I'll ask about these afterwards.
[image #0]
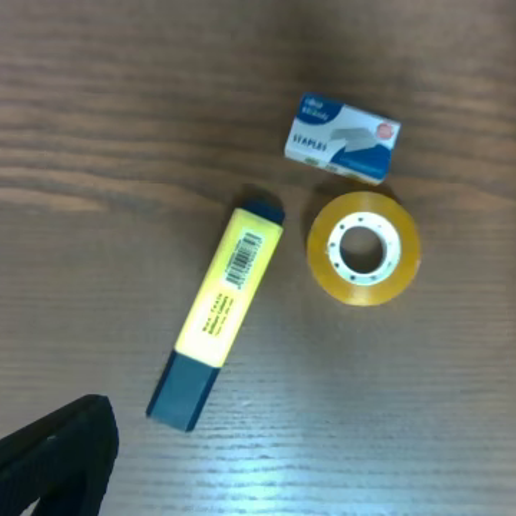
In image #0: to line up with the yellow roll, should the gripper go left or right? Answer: Right
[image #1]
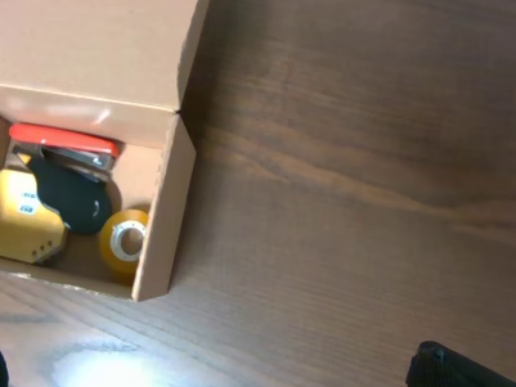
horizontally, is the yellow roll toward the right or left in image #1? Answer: Left
